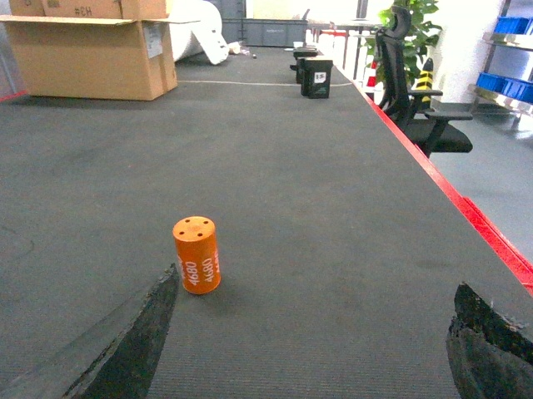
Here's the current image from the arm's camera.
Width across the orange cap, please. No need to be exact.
about 42 mm

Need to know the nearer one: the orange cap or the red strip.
the orange cap

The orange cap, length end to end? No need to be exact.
about 92 mm

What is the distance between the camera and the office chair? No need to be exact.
about 1839 mm

